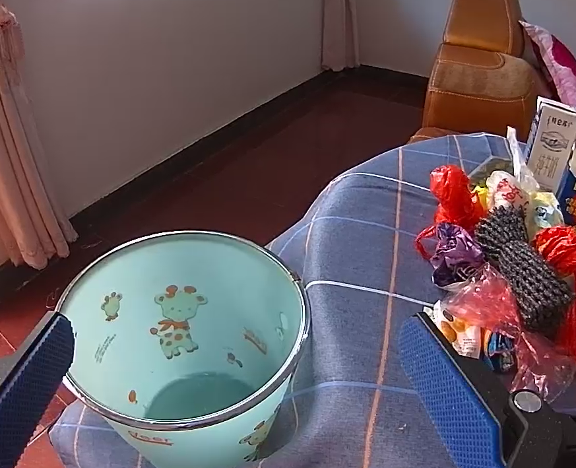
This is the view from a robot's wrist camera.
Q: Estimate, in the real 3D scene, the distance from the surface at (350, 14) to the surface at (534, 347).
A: 256.5 cm
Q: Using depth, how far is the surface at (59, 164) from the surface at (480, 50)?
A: 144.7 cm
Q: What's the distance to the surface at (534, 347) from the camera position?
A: 23.8 cm
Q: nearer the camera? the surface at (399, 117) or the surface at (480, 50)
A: The surface at (480, 50)
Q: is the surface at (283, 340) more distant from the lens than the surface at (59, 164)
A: No
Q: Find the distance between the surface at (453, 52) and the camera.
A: 118.9 cm
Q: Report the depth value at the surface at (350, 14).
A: 232.2 cm
